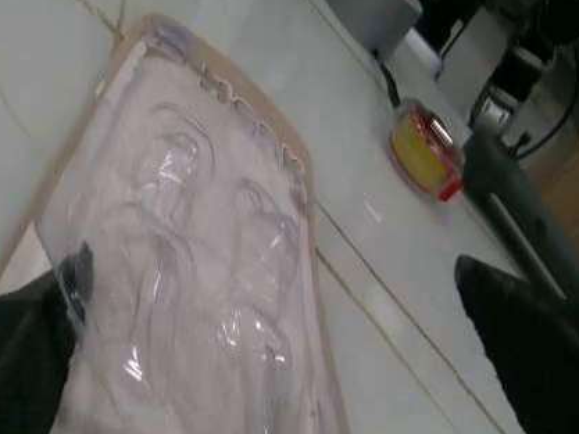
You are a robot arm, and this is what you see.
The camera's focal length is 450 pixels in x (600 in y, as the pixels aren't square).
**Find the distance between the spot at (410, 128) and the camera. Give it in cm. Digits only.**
34.4

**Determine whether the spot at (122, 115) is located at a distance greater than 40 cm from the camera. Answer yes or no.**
No.

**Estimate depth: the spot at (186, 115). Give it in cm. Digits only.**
19.6

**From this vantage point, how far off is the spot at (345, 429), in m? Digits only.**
0.165

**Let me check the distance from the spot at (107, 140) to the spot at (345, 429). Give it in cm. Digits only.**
11.7

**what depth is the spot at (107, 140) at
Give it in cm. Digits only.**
15.6

